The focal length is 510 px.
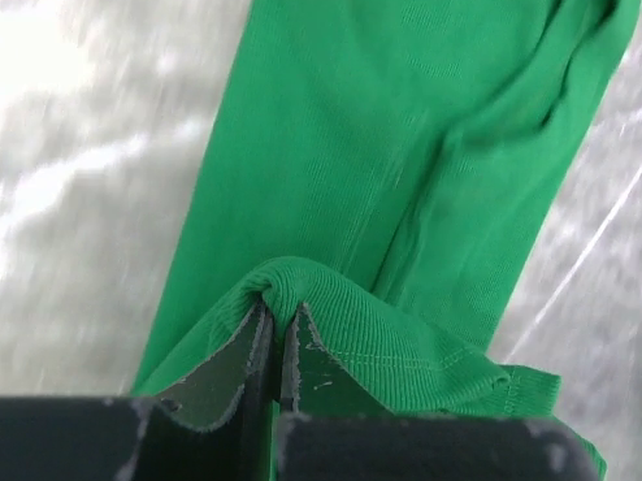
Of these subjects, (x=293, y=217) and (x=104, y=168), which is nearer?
(x=104, y=168)

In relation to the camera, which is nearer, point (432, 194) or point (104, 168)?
point (104, 168)

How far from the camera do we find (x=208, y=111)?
20.8cm

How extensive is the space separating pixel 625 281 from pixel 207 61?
0.294 metres

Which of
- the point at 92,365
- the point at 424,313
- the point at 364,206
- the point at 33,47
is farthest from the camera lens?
the point at 424,313

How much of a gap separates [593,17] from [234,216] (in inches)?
8.20

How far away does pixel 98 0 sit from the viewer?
0.604 ft

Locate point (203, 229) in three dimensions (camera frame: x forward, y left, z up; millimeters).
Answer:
(211, 49, 5)

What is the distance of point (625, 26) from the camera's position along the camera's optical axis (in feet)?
0.875

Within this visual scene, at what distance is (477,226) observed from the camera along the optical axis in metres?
0.258

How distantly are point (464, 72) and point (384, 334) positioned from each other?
0.470ft

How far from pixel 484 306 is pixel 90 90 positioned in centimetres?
21.8

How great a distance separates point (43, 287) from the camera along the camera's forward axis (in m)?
0.195

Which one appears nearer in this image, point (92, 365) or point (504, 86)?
point (92, 365)

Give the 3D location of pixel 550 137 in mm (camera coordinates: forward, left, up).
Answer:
(260, -115, 52)

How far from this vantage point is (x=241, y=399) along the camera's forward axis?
0.258 feet

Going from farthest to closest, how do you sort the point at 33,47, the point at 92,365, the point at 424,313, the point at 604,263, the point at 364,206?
1. the point at 604,263
2. the point at 424,313
3. the point at 364,206
4. the point at 92,365
5. the point at 33,47

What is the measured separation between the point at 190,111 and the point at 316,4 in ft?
0.222

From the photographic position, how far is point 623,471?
0.378m

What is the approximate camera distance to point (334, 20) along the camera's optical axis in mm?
214

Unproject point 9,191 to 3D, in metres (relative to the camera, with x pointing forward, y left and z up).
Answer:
(0.184, 0.115, 0.018)

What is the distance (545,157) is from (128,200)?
0.202 m

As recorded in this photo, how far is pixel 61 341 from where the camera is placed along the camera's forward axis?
0.201 meters
